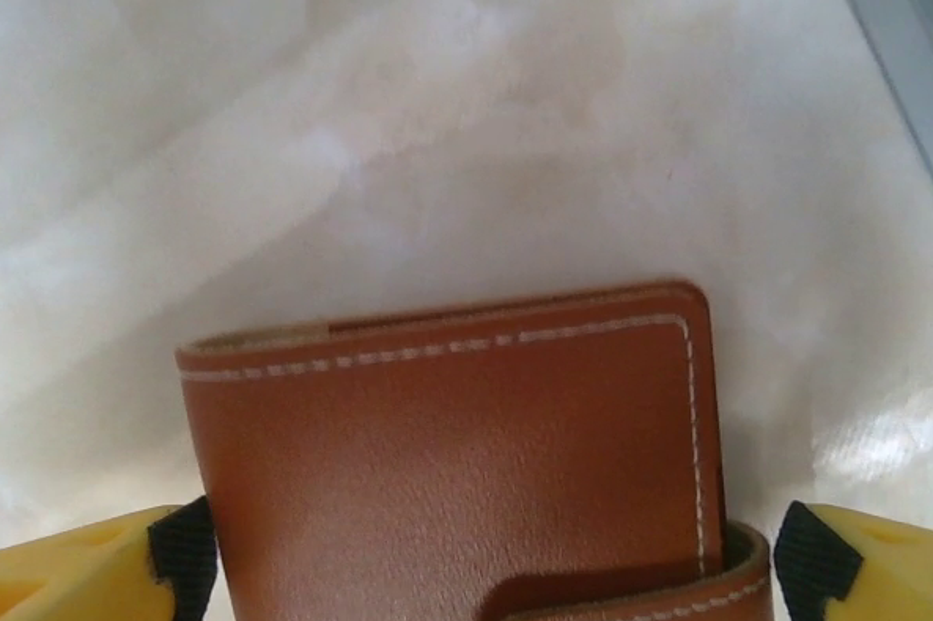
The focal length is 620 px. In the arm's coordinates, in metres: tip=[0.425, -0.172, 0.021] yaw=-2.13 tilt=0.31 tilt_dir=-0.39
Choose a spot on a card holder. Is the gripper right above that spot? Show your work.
Card holder: pixel (458, 499)
Where the gripper would land: (493, 535)
Error right in the image ≈ -0.005 m
Error up in the image ≈ 0.008 m
Image right, in the arm's axes = (cos(yaw), sin(yaw)) = (cos(-2.13), sin(-2.13)) = (-0.531, -0.848)
Image up, in the arm's axes = (-sin(yaw), cos(yaw)) = (0.848, -0.531)
Move = error right * image right + error up * image up = -0.005 * (-0.531, -0.848) + 0.008 * (0.848, -0.531) = (0.009, 0.000) m
New position = tip + move = (0.425, -0.172) + (0.009, 0.000) = (0.434, -0.172) m
Length of the move = sqrt(0.009^2 + 0.000^2) = 0.009 m
Lined up (within 0.02 m)? 0.009 < 0.02, so yes
